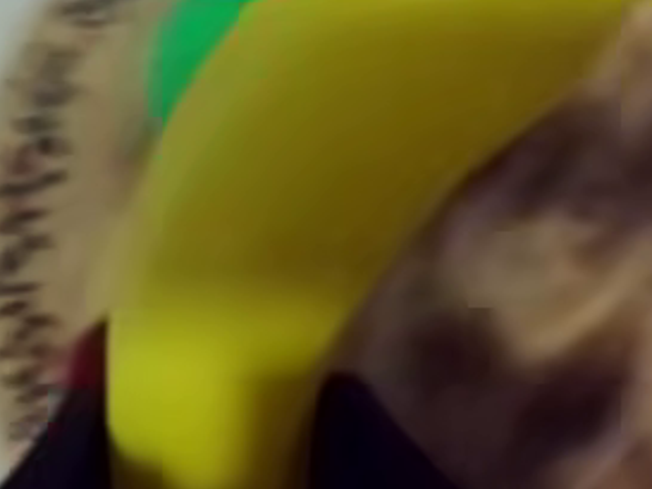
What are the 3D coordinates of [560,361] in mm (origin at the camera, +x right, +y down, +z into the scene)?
(77, 38, 295)

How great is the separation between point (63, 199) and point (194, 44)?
9.9 centimetres

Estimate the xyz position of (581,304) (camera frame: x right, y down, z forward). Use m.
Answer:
(0.083, 0.019, 0.292)

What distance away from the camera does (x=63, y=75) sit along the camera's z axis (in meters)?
0.305

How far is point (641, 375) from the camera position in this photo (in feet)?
0.947

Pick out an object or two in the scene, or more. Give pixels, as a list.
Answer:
- banana [402,132]

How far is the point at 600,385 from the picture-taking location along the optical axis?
0.293 meters

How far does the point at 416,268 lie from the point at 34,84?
0.476ft

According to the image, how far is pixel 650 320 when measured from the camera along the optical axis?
28.6cm

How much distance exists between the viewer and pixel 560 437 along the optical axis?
29.8 cm

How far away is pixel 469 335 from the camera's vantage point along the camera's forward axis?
301 mm

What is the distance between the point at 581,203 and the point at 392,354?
0.079m

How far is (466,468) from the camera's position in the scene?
305 millimetres

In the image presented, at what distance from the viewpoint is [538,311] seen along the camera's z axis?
295 mm

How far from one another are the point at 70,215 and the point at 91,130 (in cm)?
3.2
